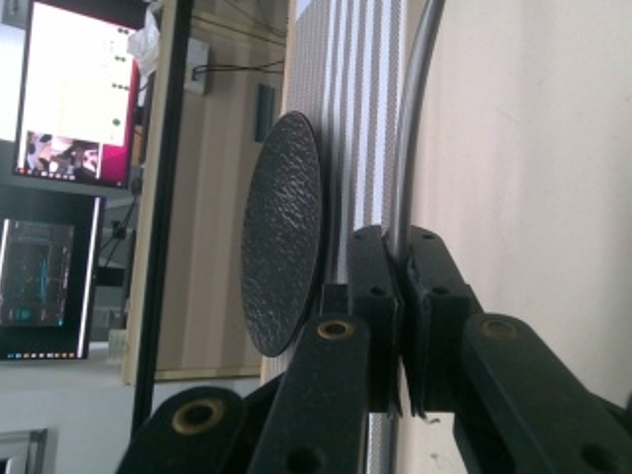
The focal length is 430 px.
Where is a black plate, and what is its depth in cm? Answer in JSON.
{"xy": [283, 237], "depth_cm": 38.7}
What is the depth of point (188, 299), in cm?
135.5
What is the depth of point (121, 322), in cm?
134.5
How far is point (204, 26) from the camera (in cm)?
143.9
